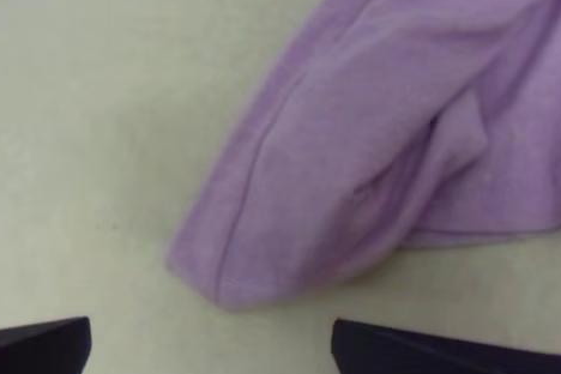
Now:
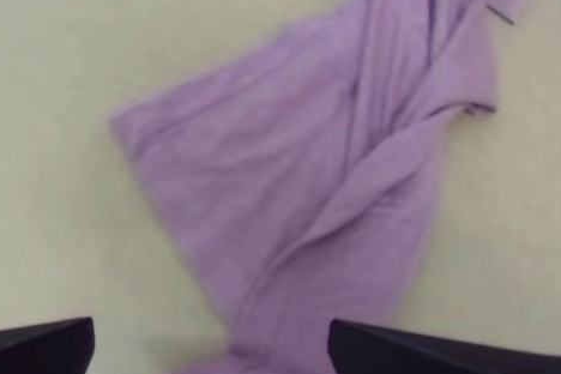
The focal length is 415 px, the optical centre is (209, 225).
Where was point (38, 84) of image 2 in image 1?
out of view
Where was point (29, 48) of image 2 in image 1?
out of view
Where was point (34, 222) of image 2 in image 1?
[139, 194]
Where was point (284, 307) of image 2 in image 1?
out of view
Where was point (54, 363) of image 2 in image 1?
on the gripper
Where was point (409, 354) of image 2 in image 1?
on the gripper
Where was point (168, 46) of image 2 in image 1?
out of view
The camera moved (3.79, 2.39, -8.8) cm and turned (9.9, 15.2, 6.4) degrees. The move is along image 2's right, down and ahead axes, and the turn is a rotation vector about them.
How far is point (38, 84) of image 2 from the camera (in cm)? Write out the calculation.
Same point in image 1: out of view, so can't triangulate
Depth by eye ~ 28.3 cm
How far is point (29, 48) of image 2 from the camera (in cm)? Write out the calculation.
Same point in image 1: out of view, so can't triangulate
Depth by eye ~ 29.6 cm
